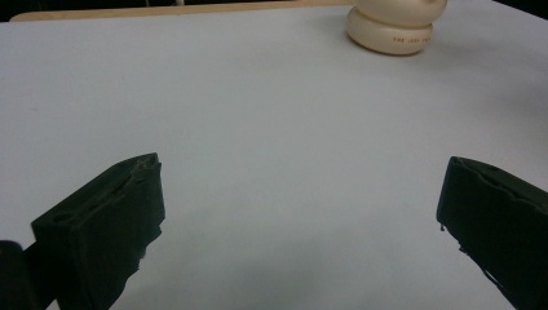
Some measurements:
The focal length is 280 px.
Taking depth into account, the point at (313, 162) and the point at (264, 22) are 0.255 meters apart.
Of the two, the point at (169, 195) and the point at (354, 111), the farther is the point at (354, 111).
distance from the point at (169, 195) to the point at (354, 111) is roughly 0.163 meters
